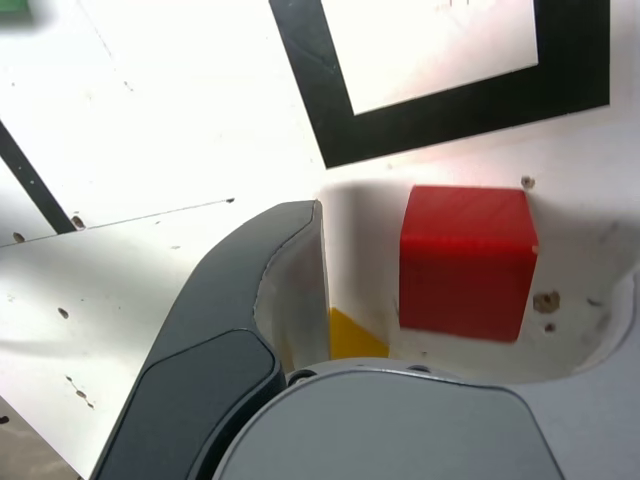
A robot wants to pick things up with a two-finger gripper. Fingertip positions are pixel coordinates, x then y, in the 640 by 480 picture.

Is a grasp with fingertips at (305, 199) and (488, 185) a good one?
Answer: No

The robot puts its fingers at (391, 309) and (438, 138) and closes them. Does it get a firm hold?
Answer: Yes

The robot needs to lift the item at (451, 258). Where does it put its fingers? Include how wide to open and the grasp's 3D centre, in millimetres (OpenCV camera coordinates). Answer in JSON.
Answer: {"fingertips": [[379, 236], [553, 251]], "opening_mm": 63, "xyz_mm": [55, 1, 149]}

